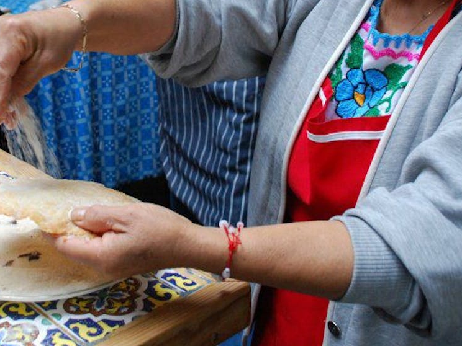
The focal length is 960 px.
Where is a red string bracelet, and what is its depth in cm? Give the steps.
Pixel: (231, 243)
Endpoints: (225, 279), (236, 223)
Apparent size = sqrt((236 - 225)^2 + (279 - 223)^2) = 57 px
Physical size: about 5.3 cm
Distance = focal length * physical size / apparent size = 960 * 5.3 / 57 = 89.3 cm
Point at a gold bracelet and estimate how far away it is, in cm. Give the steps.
Pixel: (83, 38)
Endpoints: (77, 10), (77, 72)
Apparent size = 72 - 10 = 62 px
Physical size: about 7.1 cm
Distance = focal length * physical size / apparent size = 960 * 7.1 / 62 = 109.9 cm
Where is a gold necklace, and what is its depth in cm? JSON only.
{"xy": [431, 10], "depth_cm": 106.3}
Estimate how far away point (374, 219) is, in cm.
85.8
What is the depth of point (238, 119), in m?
1.608
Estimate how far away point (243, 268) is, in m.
0.869
